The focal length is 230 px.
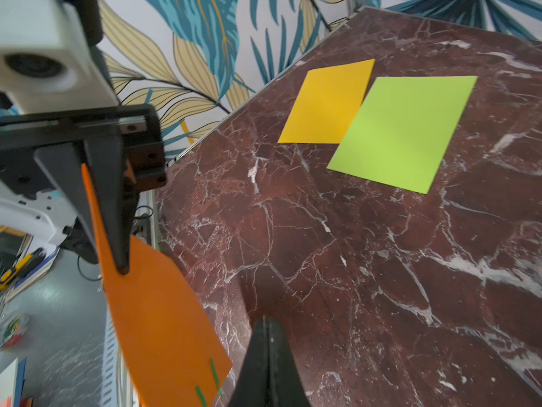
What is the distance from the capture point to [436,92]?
37.4cm

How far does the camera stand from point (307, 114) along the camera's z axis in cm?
48.5

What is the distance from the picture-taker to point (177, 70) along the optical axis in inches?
22.84

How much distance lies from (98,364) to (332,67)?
2.381ft

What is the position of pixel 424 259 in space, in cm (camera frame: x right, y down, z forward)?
(18.1, 6.1, 27.5)

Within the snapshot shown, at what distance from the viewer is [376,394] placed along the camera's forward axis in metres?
0.238

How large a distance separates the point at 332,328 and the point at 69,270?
0.670 meters

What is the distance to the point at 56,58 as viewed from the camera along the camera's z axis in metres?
0.096

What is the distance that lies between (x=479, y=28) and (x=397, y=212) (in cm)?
38.4

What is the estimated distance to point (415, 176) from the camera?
1.065 ft

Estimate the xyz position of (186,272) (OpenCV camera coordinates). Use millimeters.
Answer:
(-158, 119, 423)

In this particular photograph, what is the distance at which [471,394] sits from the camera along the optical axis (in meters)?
0.211

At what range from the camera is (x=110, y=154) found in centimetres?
14.4

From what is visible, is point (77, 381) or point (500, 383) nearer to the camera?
point (500, 383)

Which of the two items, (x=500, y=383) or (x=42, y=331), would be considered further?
(x=42, y=331)

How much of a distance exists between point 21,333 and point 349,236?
77.9cm

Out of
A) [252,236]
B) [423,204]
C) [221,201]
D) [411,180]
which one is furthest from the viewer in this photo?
[221,201]
